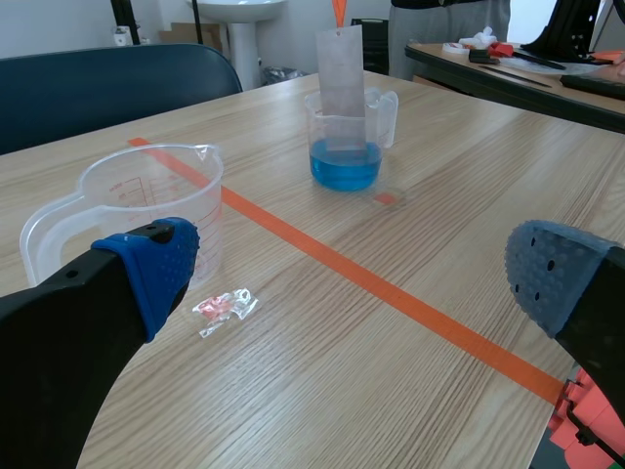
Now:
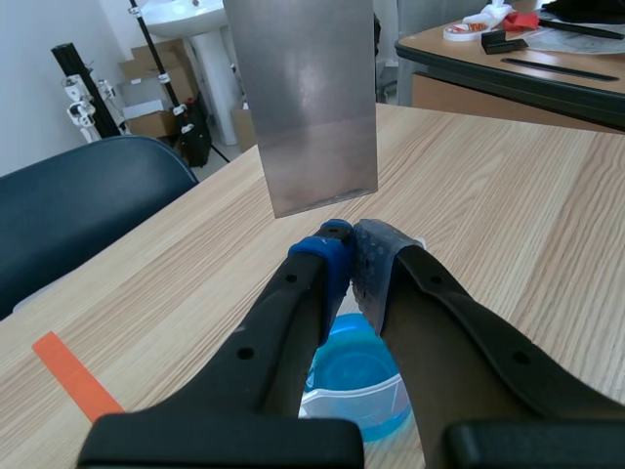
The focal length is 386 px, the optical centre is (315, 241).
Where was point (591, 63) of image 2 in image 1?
[537, 77]
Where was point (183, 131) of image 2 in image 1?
hidden
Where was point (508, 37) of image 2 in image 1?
[488, 56]
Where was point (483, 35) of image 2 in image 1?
[471, 51]
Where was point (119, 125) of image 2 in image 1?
hidden
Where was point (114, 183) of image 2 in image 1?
[185, 74]
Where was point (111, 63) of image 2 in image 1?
[152, 30]
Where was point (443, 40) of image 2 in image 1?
[442, 50]
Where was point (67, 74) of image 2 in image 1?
[118, 24]
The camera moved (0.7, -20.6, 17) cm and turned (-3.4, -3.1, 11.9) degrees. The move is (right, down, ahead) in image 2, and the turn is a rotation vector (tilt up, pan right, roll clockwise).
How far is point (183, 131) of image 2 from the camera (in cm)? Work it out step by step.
In image 1: hidden, so can't triangulate
Depth ≈ 200.7 cm
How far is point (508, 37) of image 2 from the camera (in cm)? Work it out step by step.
In image 1: (488, 56)
Lens distortion: small
Without the rotation = (488, 56) rotated by (3.4, 3.1, -11.9) degrees = (473, -14)
Parallax in y = -14 − 37 = -51 px
Pixels from centre = -14 − 241 = -255 px
Depth = (focal length × move down − pixels from centre × move ahead) / parallax = (386 × (-20.6) − (-255) × 17) / (-51) = (-7951.6 − (-4335)) / (-51) = -3616.6 / (-51) = 70.9 cm
